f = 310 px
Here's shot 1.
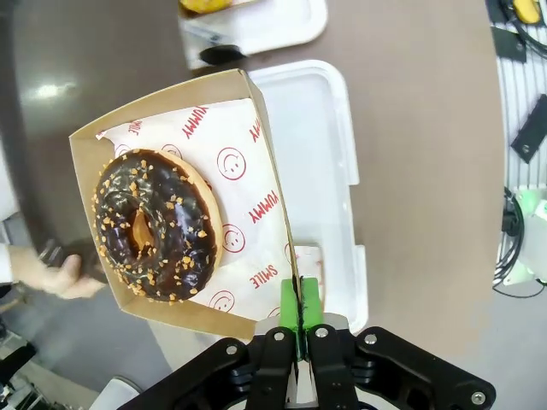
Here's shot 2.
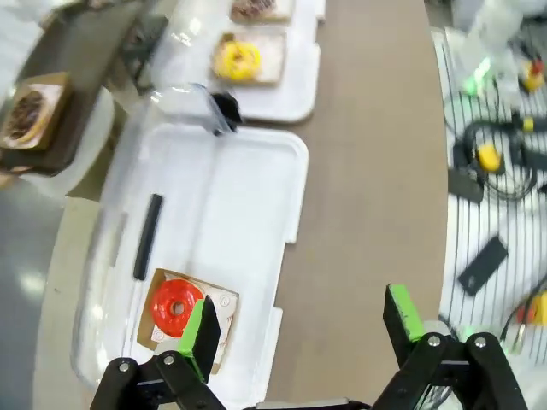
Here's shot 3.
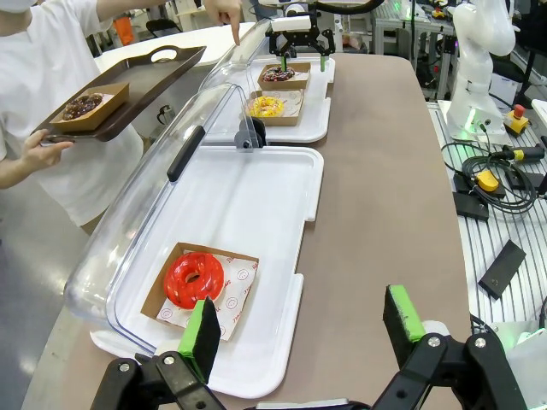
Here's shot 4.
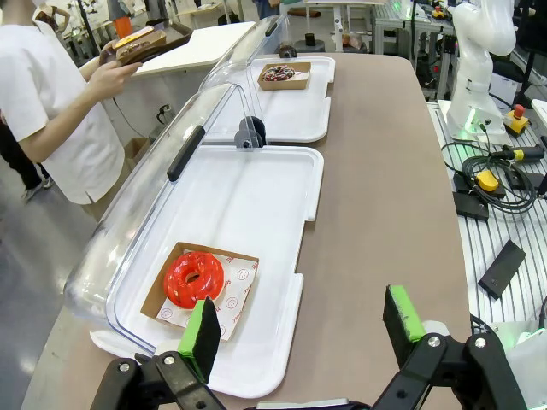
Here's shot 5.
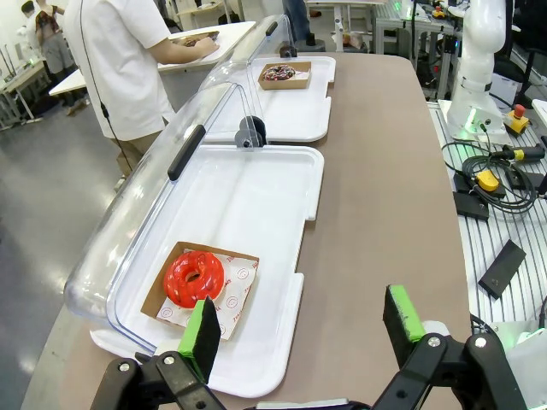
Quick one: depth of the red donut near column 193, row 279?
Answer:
434 mm
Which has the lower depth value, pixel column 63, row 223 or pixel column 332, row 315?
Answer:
pixel column 332, row 315
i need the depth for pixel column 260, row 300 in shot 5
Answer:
427 mm
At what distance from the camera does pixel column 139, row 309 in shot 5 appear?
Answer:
433 mm
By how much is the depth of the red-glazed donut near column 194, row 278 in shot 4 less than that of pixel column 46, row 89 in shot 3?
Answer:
98 mm
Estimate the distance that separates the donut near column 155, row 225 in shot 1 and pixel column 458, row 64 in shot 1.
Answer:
447 mm
